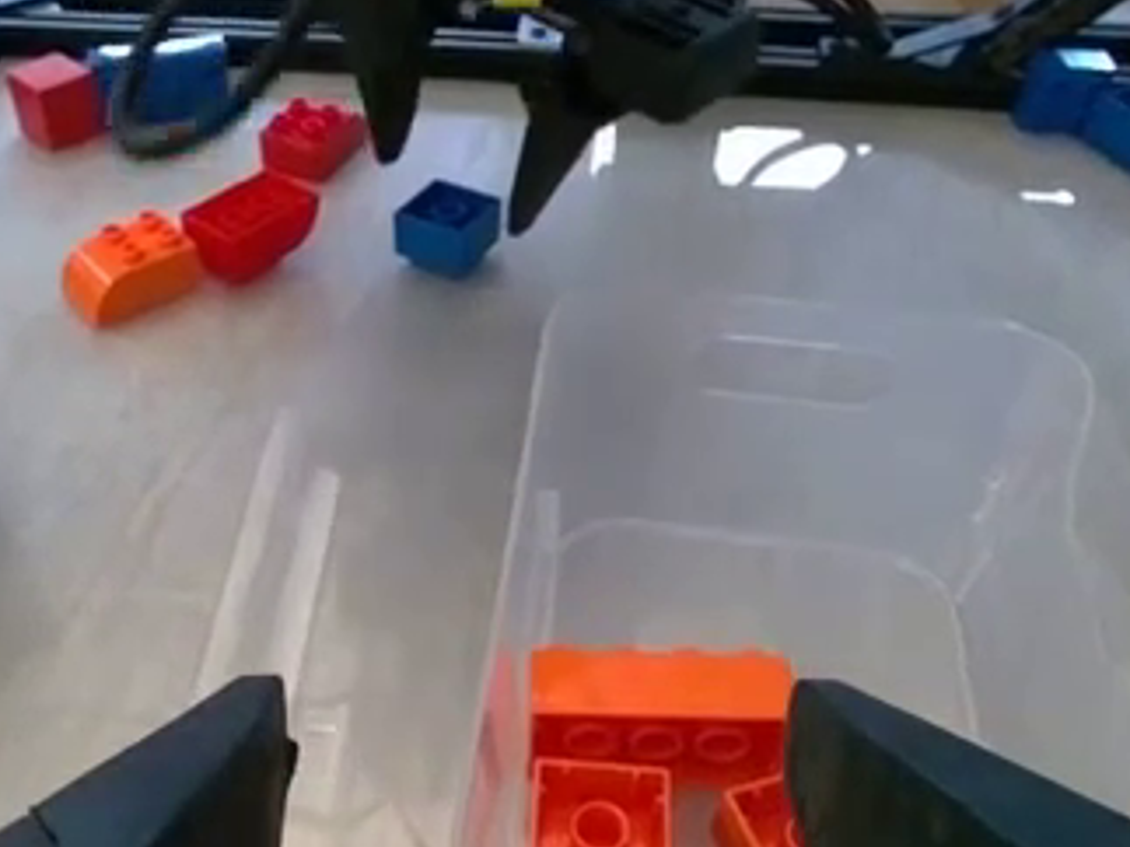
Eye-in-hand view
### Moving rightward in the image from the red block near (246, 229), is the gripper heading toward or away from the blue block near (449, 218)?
Toward

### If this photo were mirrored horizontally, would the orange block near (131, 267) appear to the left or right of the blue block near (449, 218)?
Right

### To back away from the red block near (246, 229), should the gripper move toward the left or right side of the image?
Right

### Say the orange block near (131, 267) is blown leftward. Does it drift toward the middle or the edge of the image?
The edge

